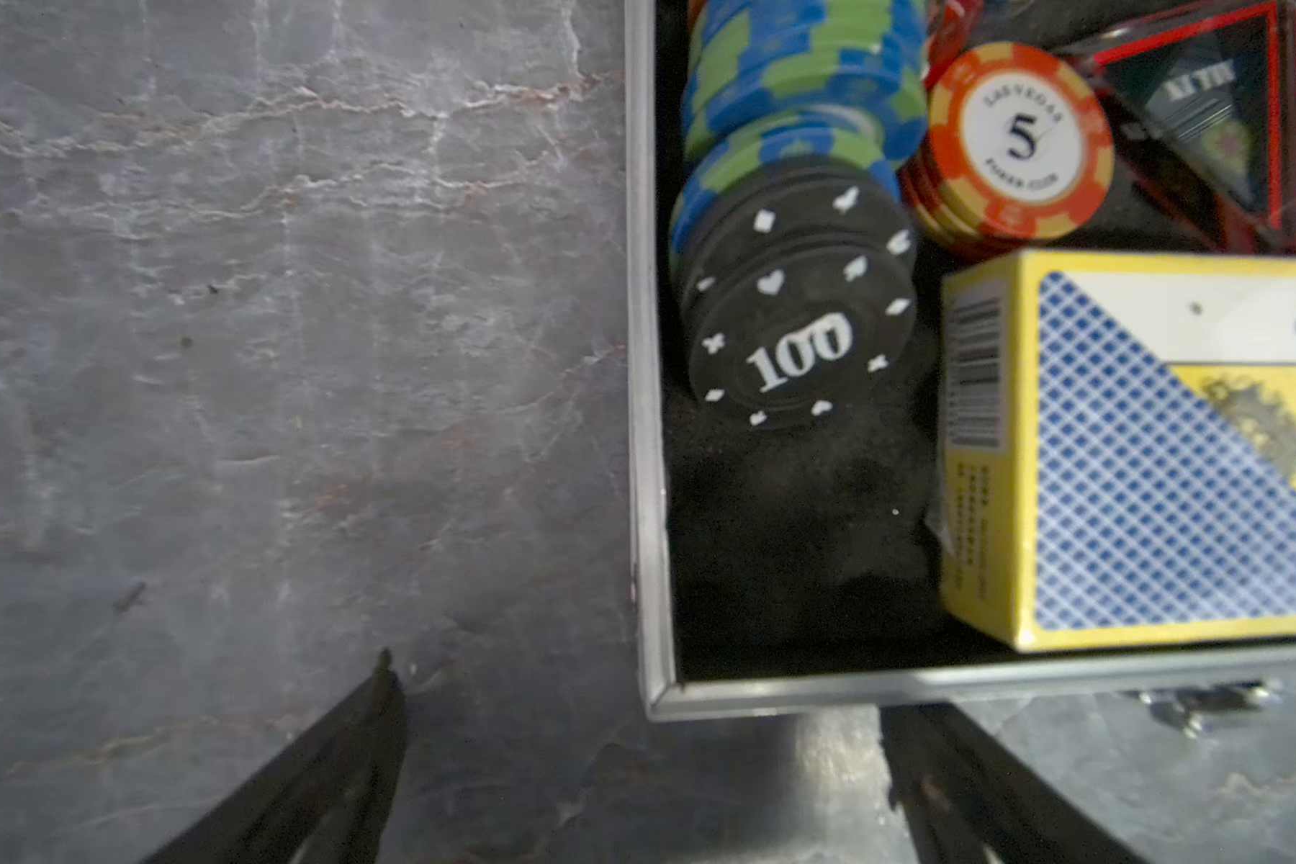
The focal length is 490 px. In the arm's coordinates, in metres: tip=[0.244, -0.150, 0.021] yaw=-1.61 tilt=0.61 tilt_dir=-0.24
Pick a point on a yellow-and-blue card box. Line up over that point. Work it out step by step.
Yellow-and-blue card box: at (1131, 447)
Where the gripper would land: (623, 679)
Offset right in the picture ≈ 0.085 m
Offset up in the picture ≈ 0.045 m
Picture right, in the arm's axes = (cos(yaw), sin(yaw)) = (cos(-1.61), sin(-1.61)) = (-0.039, -0.999)
Picture up, in the arm's axes = (-sin(yaw), cos(yaw)) = (0.999, -0.039)
Move = offset right * picture right + offset up * picture up = 0.085 * (-0.039, -0.999) + 0.045 * (0.999, -0.039) = (0.042, -0.087) m
Target = tip + move = (0.244, -0.150) + (0.042, -0.087) = (0.286, -0.237) m
Length of the move = sqrt(0.042^2 + (-0.087)^2) = 0.097 m
Lined up before the move (within 0.02 m)? 0.097 >= 0.02, so no
